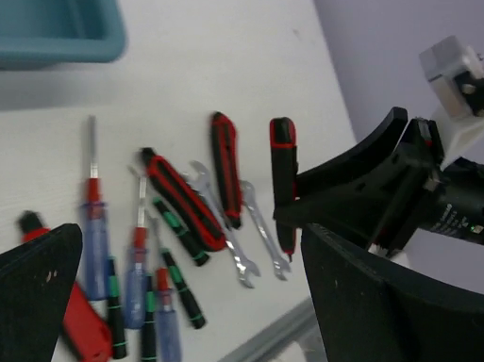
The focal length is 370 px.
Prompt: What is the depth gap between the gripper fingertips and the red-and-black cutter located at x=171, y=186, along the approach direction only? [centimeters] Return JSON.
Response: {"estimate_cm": 19.2}

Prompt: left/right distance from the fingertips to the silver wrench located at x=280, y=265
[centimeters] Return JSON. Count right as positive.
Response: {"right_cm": 11.7}

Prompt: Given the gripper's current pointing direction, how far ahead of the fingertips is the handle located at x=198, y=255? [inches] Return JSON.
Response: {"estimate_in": 5.3}

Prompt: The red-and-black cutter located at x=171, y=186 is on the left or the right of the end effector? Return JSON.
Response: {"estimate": "left"}

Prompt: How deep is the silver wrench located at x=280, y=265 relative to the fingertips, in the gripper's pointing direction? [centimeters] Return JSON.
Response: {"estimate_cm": 17.3}

